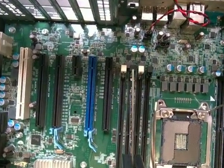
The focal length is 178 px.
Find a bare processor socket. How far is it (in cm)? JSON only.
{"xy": [182, 139], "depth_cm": 22.5}
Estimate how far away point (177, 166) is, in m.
0.224
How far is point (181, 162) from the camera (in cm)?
22.3
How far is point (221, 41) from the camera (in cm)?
22.7
